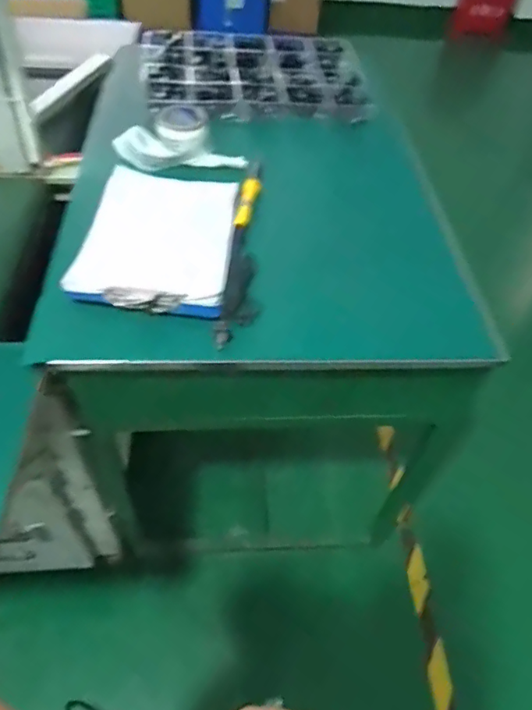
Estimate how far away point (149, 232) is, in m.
0.80
